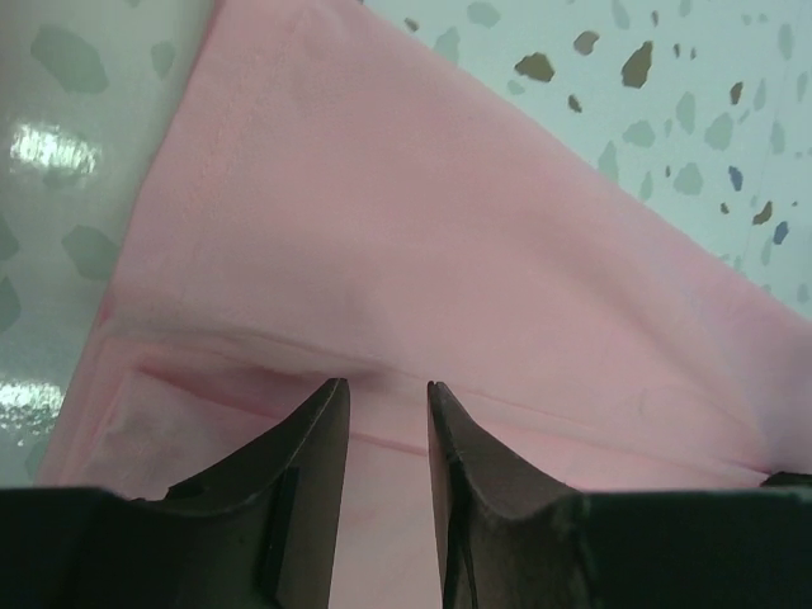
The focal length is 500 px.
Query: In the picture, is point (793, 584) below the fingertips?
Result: yes
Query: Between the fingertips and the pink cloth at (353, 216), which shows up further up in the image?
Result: the pink cloth at (353, 216)
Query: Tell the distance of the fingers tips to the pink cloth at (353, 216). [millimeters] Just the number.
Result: 59
